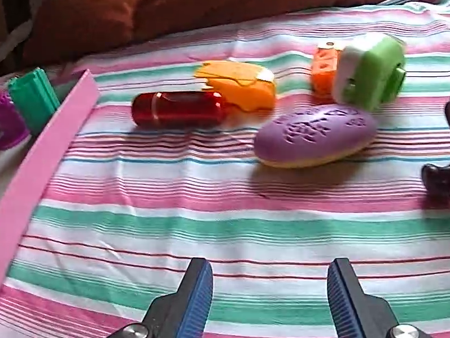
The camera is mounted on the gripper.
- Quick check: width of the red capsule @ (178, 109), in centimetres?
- About 2.6 centimetres
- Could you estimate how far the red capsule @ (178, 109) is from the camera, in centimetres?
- About 23.8 centimetres
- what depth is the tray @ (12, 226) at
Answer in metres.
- About 0.173 metres
